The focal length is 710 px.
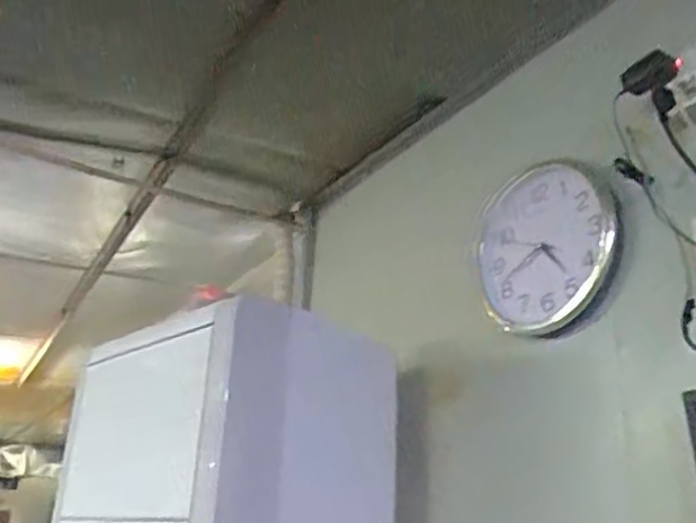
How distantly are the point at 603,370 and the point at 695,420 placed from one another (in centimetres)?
24.2

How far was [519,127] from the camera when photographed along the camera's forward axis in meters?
1.420

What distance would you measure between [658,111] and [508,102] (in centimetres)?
42.7

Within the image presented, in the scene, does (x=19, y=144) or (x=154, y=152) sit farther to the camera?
(x=19, y=144)

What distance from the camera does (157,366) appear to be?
1265mm

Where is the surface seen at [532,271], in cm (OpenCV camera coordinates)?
(31.4, 1.6, 120.4)

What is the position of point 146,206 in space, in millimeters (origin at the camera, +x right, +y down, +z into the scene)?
(-652, -177, 2289)

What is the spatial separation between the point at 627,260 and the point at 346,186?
1068mm

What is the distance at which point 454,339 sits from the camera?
143.8 cm

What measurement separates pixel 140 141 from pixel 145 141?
0.017 meters

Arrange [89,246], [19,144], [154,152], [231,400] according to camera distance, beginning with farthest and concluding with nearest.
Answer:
[89,246], [19,144], [154,152], [231,400]

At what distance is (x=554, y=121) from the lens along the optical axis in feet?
4.621

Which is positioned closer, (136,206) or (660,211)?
(660,211)

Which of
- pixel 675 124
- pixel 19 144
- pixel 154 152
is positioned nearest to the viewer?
pixel 675 124

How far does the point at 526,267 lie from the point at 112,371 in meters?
0.781

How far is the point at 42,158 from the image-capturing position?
2.148m

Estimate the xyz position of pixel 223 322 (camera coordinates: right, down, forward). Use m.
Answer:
(-0.208, 0.103, 1.181)

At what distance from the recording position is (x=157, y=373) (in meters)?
1.274

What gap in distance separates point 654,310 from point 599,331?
0.097 m

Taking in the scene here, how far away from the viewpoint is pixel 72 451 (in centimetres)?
145.0

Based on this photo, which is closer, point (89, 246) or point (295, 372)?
point (295, 372)

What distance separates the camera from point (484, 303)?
4.565 ft

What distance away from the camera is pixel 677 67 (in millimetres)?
996
